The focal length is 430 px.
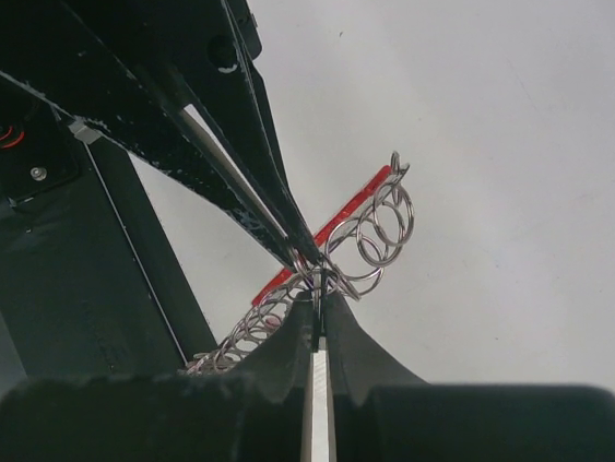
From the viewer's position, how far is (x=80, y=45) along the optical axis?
98 mm

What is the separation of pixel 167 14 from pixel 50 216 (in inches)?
15.51

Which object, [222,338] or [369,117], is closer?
[222,338]

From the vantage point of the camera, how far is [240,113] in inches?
4.96

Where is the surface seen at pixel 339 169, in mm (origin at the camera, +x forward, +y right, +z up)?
(464, 35, 66)

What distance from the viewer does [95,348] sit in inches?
15.91

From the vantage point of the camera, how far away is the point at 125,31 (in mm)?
101

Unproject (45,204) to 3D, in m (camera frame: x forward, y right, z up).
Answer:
(0.429, -0.258, 0.026)

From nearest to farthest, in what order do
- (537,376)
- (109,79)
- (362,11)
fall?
(109,79)
(537,376)
(362,11)

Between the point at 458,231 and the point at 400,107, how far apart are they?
6.07 inches

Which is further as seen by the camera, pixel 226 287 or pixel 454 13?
pixel 454 13

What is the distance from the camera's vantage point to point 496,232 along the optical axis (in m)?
0.464

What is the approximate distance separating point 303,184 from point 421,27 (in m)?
0.244

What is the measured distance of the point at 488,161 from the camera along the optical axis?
48.1cm

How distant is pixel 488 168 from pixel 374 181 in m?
0.136

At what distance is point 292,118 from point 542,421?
1.524ft

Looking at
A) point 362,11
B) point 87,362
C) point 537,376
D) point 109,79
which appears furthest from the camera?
point 362,11

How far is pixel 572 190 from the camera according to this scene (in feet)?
1.581

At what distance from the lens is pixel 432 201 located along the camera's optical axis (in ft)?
1.527

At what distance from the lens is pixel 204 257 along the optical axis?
43.5 cm

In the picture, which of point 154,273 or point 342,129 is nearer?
point 154,273

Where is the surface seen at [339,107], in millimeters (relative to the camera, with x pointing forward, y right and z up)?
(480, 36, 137)

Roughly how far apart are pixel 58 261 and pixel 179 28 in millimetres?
385
